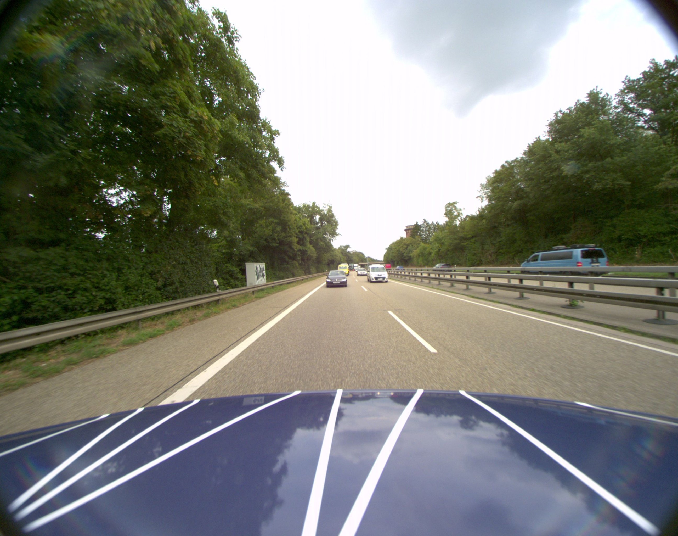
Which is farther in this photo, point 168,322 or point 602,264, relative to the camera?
point 602,264

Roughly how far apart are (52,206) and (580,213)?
43.6m

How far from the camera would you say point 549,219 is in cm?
2877

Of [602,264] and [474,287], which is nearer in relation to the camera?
[474,287]

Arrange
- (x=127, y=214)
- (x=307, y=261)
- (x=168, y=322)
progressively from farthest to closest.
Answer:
(x=307, y=261) → (x=127, y=214) → (x=168, y=322)

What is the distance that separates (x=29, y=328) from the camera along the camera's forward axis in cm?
656

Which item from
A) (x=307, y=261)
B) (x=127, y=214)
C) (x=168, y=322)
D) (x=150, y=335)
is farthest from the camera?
(x=307, y=261)

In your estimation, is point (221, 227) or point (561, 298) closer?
point (561, 298)

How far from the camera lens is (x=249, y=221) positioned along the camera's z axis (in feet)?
75.7

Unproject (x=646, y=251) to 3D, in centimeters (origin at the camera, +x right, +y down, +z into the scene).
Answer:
(2508, -160, 1952)

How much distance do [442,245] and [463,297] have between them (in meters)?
52.9

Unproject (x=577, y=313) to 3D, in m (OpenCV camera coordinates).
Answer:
(6.90, 1.25, 6.91)

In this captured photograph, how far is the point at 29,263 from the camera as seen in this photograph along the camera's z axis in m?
5.55

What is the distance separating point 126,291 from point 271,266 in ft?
72.4

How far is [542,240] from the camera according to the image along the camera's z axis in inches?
1157

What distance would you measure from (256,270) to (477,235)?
1854 inches

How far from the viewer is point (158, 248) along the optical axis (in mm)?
9271

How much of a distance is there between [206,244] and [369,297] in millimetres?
9513

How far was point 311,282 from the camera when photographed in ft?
97.1

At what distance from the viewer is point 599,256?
13503mm

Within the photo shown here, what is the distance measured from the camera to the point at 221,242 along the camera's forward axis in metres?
22.8

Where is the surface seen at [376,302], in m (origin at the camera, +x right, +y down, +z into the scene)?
(1.69, 1.51, 11.17)

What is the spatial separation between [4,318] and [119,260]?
287cm
